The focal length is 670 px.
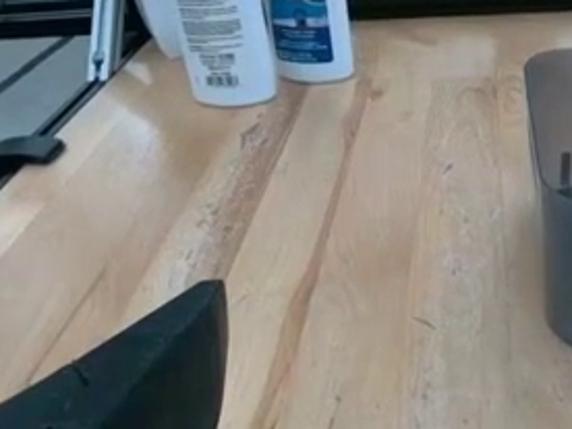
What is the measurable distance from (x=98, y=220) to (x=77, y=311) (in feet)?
0.260

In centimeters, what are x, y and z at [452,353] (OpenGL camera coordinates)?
(7.2, -6.0, -28.5)

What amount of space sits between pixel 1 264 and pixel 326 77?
0.861 feet

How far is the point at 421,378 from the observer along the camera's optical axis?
0.277m

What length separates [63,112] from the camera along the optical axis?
55.0 cm

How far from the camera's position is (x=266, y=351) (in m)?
0.306

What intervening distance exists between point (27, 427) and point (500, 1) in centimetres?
59.5

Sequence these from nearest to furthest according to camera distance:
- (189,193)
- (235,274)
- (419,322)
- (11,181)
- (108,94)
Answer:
(419,322) → (235,274) → (189,193) → (11,181) → (108,94)

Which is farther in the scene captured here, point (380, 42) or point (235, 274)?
point (380, 42)

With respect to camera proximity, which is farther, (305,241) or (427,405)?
(305,241)

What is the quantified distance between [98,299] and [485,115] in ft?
0.883

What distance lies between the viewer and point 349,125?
0.462 meters

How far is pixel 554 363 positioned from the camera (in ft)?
0.883

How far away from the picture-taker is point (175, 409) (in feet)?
0.269

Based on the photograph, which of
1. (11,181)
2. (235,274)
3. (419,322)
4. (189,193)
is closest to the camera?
(419,322)

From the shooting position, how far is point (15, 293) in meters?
0.372

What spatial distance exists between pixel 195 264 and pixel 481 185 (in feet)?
0.545

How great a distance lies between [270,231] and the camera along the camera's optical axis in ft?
1.241

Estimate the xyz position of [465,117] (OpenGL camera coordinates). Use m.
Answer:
(0.122, 0.066, -0.444)

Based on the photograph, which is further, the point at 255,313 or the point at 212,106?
the point at 212,106

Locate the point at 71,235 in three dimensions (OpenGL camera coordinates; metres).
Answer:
(-0.123, -0.012, -0.407)

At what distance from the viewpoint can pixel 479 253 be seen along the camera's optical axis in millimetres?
332
